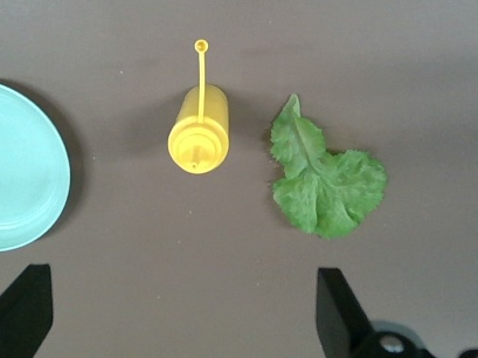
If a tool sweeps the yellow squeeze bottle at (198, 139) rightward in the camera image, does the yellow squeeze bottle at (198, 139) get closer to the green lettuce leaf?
yes

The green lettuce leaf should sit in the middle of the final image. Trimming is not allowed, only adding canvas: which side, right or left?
right

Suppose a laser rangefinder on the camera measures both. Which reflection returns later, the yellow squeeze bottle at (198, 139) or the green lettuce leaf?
the green lettuce leaf

